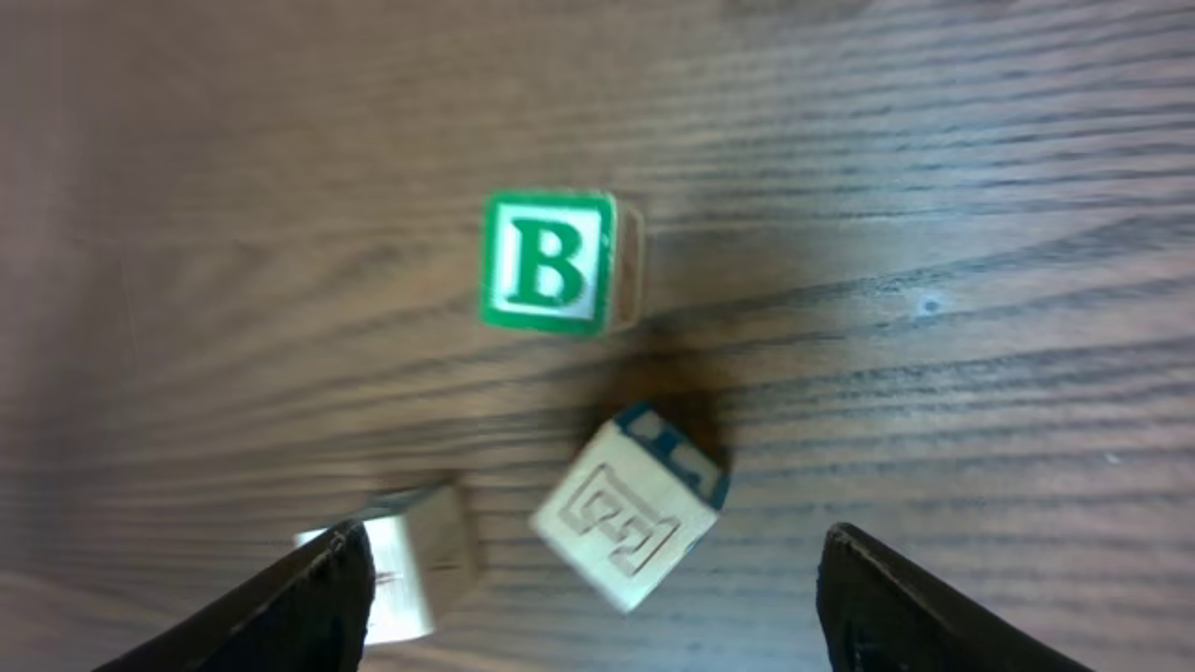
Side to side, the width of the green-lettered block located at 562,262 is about 4 centimeters.
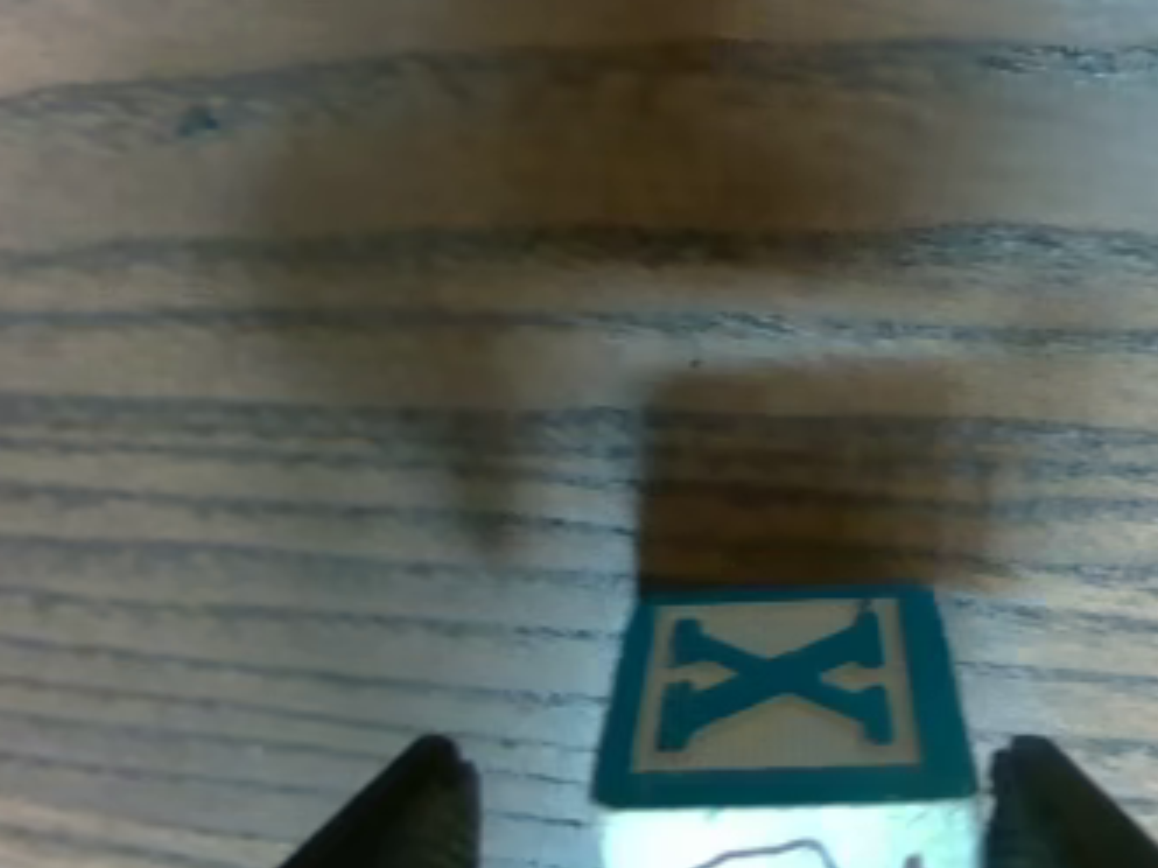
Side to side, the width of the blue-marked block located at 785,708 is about 3 centimeters.
